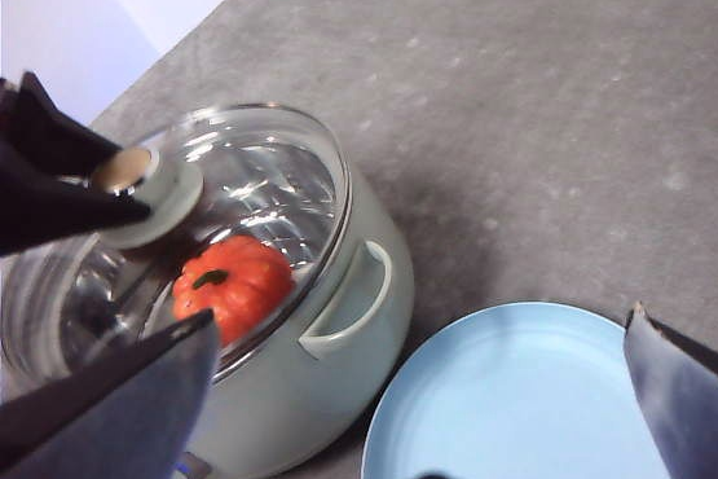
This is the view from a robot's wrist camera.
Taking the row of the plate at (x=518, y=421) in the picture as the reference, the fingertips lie above it.
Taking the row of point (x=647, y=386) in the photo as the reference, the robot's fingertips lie above it.
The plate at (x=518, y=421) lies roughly 5cm from the fingertips.
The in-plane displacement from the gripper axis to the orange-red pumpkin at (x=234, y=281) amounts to 12cm to the left and 11cm down.
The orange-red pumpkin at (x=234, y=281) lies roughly 28cm from the fingertips.
